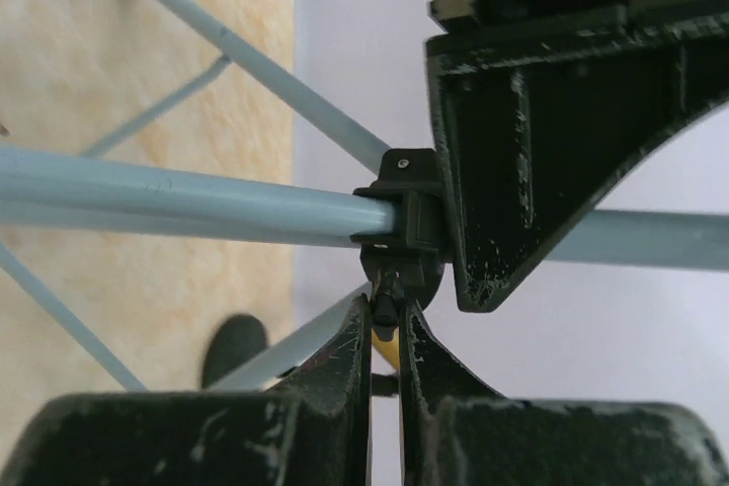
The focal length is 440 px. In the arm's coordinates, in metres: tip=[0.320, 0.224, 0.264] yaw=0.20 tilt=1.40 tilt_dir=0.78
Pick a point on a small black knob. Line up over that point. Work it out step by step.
Small black knob: at (385, 304)
Where the gripper would land: left of the image
Error right in the image ≈ -0.014 m (measured in the arm's xy plane; from this camera angle, the point appears right of the landing spot)
Error up in the image ≈ 0.008 m
Image right, in the arm's axes = (cos(yaw), sin(yaw)) = (cos(0.20), sin(0.20)) = (0.980, 0.199)
Image up, in the arm's axes = (-sin(yaw), cos(yaw)) = (-0.199, 0.980)
Move = error right × image right + error up × image up = -0.014 × (0.980, 0.199) + 0.008 × (-0.199, 0.980) = (-0.015, 0.005) m
New position = tip + move = (0.320, 0.224) + (-0.015, 0.005) = (0.305, 0.229) m
Length of the move = √((-0.015)² + 0.005²) = 0.016 m
Already lined up (within 0.02 m)? 0.016 < 0.02, so yes
